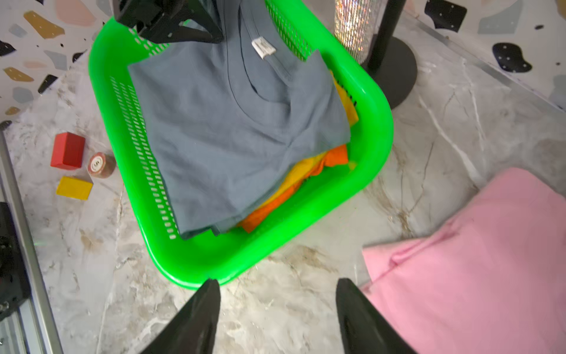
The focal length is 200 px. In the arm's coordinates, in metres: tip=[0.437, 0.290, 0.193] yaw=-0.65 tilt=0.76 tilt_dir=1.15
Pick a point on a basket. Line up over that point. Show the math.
Basket: at (377, 137)
Where the gripper would land: (307, 256)
Error right in the image ≈ 0.072 m
Error up in the image ≈ 0.102 m
Image right, in the arm's axes = (cos(yaw), sin(yaw)) = (cos(-0.65), sin(-0.65)) = (0.796, -0.605)
Image up, in the arm's axes = (-sin(yaw), cos(yaw)) = (0.605, 0.796)
Move = error right * image right + error up * image up = 0.072 * (0.796, -0.605) + 0.102 * (0.605, 0.796) = (0.119, 0.038) m
New position = tip + move = (0.437, 0.290) + (0.119, 0.038) = (0.556, 0.328) m
Length of the move = sqrt(0.119^2 + 0.038^2) = 0.125 m
Lined up before moving (within 0.02 m)? 0.125 >= 0.02, so no
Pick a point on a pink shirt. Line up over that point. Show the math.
Pink shirt: at (474, 260)
Where the gripper would land: (307, 256)
Error right in the image ≈ 0.179 m
Error up in the image ≈ 0.001 m
Image right, in the arm's axes = (cos(yaw), sin(yaw)) = (cos(-0.65), sin(-0.65)) = (0.796, -0.605)
Image up, in the arm's axes = (-sin(yaw), cos(yaw)) = (0.605, 0.796)
Move = error right * image right + error up * image up = 0.179 * (0.796, -0.605) + 0.001 * (0.605, 0.796) = (0.143, -0.107) m
New position = tip + move = (0.437, 0.290) + (0.143, -0.107) = (0.580, 0.183) m
Length of the move = sqrt(0.143^2 + (-0.107)^2) = 0.179 m
Lined up before moving (within 0.02 m)? 0.179 >= 0.02, so no
